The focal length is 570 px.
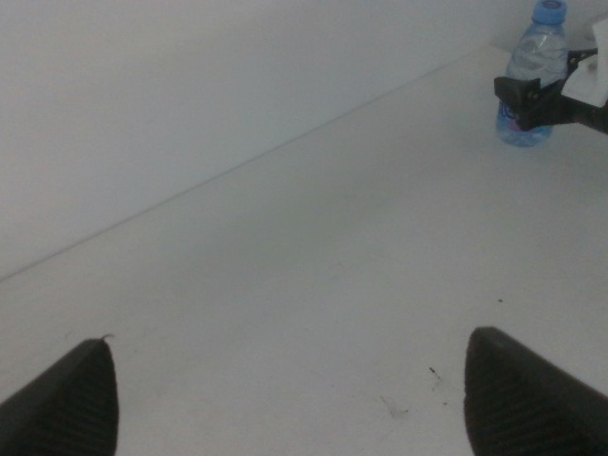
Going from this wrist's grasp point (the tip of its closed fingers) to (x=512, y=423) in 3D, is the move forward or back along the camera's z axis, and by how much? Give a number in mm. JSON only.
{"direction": "back", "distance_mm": 18}

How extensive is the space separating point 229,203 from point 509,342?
1.859ft

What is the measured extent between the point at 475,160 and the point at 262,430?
1.291 ft

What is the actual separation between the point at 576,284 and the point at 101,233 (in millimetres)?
491

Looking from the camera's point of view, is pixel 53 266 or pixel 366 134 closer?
pixel 53 266

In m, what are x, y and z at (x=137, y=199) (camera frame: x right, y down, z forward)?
(-0.194, -0.033, 0.661)

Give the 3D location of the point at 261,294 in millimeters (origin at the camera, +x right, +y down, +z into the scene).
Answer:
(-41, 65, 559)

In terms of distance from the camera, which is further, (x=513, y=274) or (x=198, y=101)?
(x=198, y=101)

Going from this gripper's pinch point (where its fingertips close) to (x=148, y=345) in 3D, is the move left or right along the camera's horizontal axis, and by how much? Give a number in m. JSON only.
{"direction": "left", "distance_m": 0.141}

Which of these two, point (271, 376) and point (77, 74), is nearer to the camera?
point (271, 376)

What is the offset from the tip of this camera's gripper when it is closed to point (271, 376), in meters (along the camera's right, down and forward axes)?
(-0.025, 0.097, 0.373)

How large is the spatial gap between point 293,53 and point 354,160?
147 mm

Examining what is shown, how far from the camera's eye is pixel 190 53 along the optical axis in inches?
23.87

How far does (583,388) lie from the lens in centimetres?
9.3

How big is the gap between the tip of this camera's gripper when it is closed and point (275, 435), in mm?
362

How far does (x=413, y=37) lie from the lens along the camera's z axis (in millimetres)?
801

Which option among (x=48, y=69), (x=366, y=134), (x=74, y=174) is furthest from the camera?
(x=366, y=134)

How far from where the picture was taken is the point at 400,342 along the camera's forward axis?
1.669ft

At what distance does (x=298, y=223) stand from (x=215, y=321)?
0.486 feet

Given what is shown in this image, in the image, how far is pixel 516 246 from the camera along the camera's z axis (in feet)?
1.89

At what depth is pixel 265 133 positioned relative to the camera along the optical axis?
0.73 m

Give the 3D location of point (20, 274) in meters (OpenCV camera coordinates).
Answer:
(-0.307, 0.050, 0.609)

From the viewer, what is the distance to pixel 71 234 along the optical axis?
63.1 centimetres

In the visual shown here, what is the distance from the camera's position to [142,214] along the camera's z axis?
2.164 ft

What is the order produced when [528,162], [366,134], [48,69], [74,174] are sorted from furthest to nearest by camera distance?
1. [366,134]
2. [528,162]
3. [74,174]
4. [48,69]

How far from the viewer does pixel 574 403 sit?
0.287 ft

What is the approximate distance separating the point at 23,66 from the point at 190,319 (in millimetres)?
276
